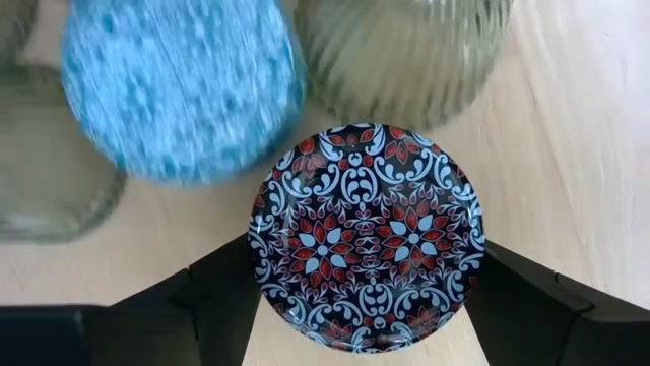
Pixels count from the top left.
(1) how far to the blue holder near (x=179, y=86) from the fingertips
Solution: 7.1 centimetres
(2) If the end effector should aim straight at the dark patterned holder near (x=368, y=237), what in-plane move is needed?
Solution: 0.0 centimetres right, 1.4 centimetres up
